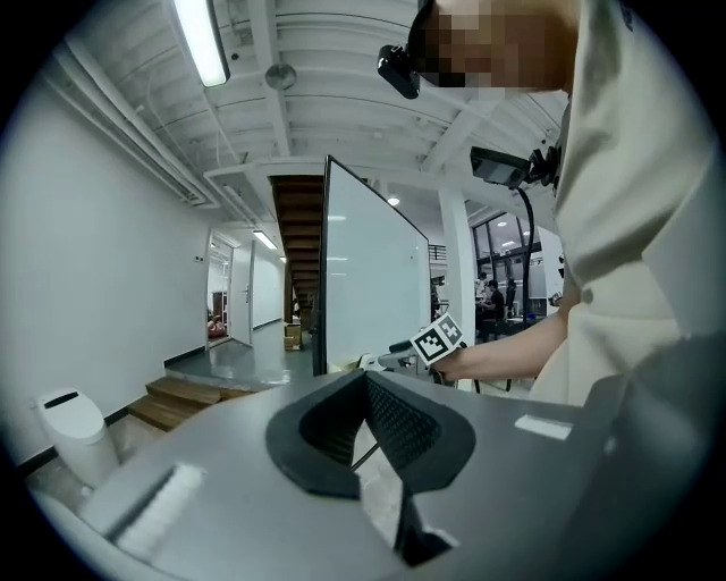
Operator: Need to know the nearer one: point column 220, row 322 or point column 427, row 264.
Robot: Point column 427, row 264
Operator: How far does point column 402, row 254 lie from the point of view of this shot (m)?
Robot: Approx. 1.00 m
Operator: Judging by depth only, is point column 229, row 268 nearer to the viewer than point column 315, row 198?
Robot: Nope
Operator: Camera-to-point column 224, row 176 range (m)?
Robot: Approx. 1.57 m
